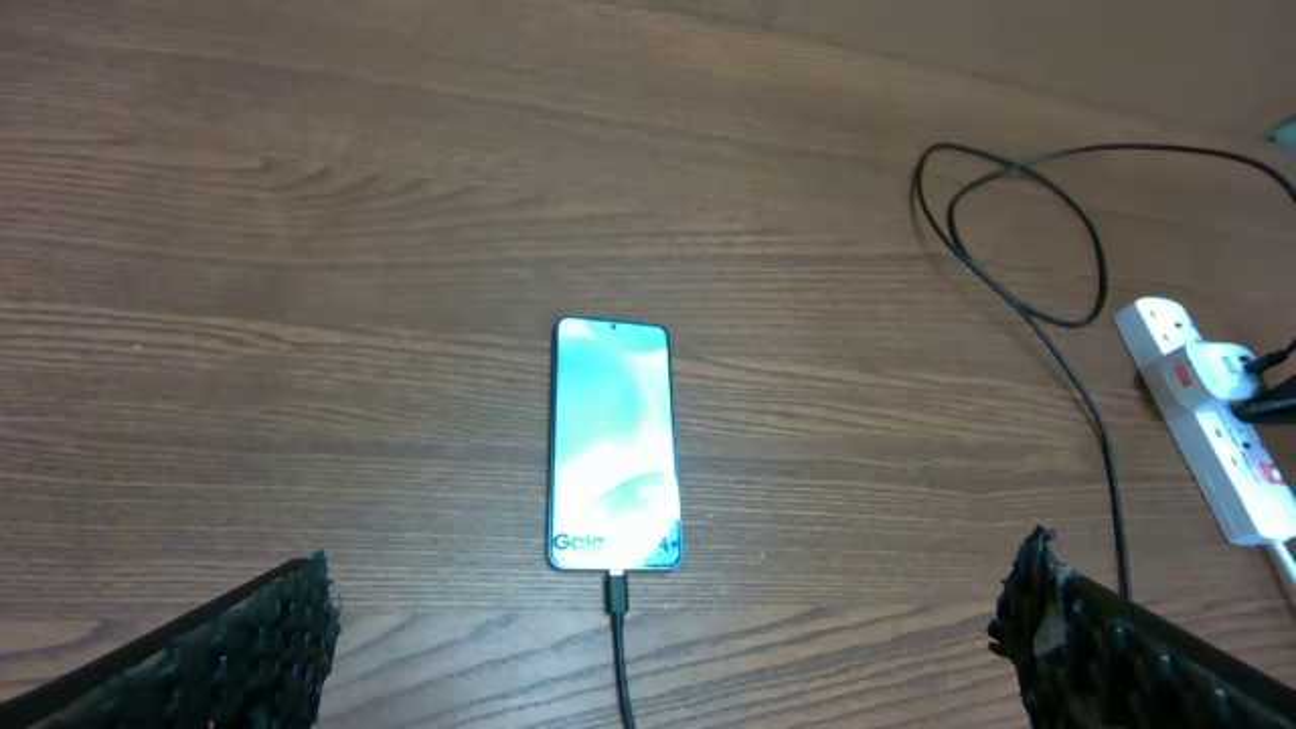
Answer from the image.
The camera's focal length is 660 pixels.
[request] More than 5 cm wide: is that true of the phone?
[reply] yes
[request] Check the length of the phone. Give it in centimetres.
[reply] ~15 cm
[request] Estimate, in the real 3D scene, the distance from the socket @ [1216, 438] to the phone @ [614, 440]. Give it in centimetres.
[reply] ~47 cm
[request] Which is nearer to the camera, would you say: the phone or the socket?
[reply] the phone
